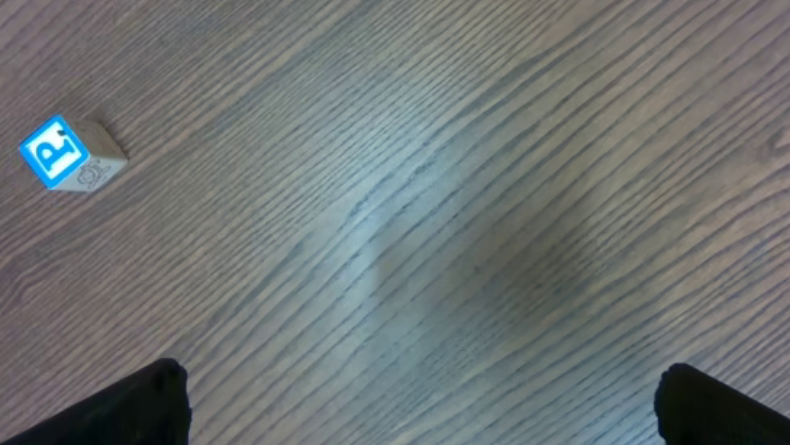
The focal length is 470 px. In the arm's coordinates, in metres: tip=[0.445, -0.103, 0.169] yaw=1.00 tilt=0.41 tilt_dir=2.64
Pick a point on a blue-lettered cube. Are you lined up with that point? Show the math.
Blue-lettered cube: at (63, 154)
Going straight down, the gripper lands at: (443, 269)
Gap right in the image ≈ -0.204 m
Gap up in the image ≈ 0.062 m
Image right, in the arm's axes = (cos(yaw), sin(yaw)) = (cos(1.00), sin(1.00)) = (0.540, 0.841)
Image up, in the arm's axes = (-sin(yaw), cos(yaw)) = (-0.841, 0.540)
Move = gap right * image right + gap up * image up = -0.204 * (0.540, 0.841) + 0.062 * (-0.841, 0.540) = (-0.162, -0.138) m
Goal = tip + move = (0.445, -0.103) + (-0.162, -0.138) = (0.283, -0.241) m
Length of the move = sqrt((-0.162)^2 + (-0.138)^2) = 0.213 m
Lined up (within 0.02 m)? 0.213 >= 0.02, so no
